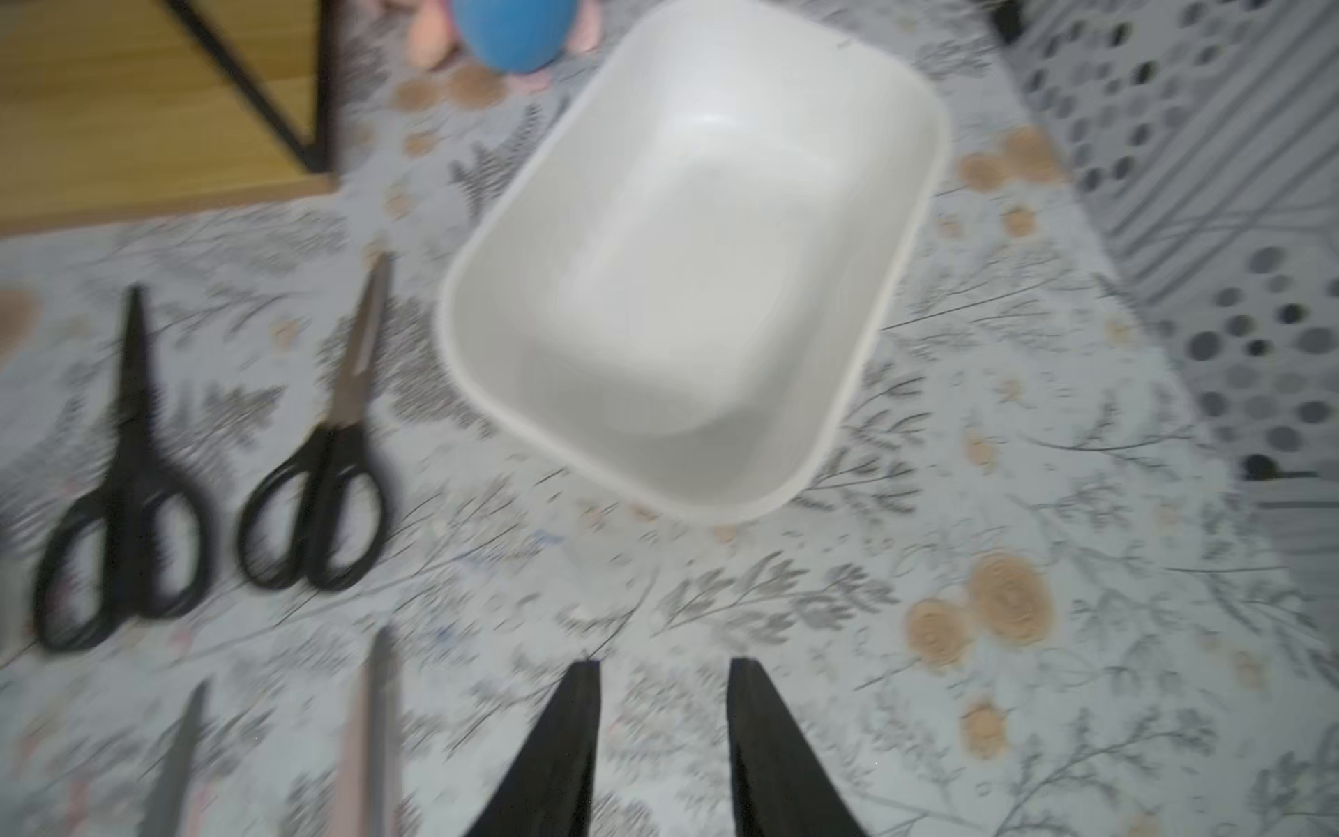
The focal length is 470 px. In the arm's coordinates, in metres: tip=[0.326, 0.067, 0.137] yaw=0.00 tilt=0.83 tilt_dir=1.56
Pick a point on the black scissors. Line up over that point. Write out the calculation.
Black scissors: at (332, 460)
Where the gripper would land: (660, 645)
Offset right in the image ~ -0.159 m
Offset up in the image ~ 0.074 m
Image right, in the arm's axes = (cos(yaw), sin(yaw)) = (cos(0.00), sin(0.00)) = (1.000, 0.000)
Image up, in the arm's axes = (-sin(yaw), cos(yaw)) = (0.000, 1.000)
Move = offset right * image right + offset up * image up = -0.159 * (1.000, 0.000) + 0.074 * (0.000, 1.000) = (-0.159, 0.074) m
New position = tip + move = (0.326, 0.067) + (-0.159, 0.074) = (0.167, 0.141) m
Length of the move = sqrt((-0.159)**2 + 0.074**2) = 0.175 m
Lined up already (within 0.02 m)? 0.175 >= 0.02, so no
